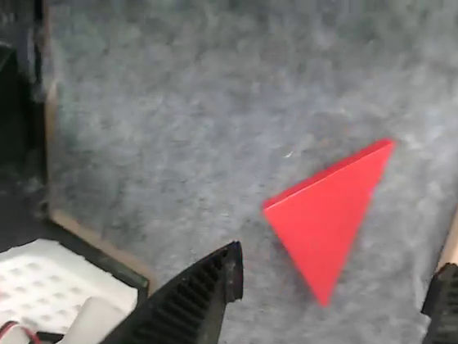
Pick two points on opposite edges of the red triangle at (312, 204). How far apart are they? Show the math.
Real size ≈ 4.3 cm
Opposite edges: (283, 192), (360, 224)
Size in pixels = √((360 - 283)² + (224 - 192)²) = 83 px
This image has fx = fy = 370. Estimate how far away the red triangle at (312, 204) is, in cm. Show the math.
Depth = focal length · real size / size in pixels = 370 · 4.3 / 83 = 19.2 cm
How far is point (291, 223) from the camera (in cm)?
18.2
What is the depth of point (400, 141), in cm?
17.6
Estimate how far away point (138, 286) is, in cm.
19.2
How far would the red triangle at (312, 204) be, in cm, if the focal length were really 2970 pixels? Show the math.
Depth = focal length · real size / size in pixels = 2970 · 4.3 / 83 = 153.9 cm
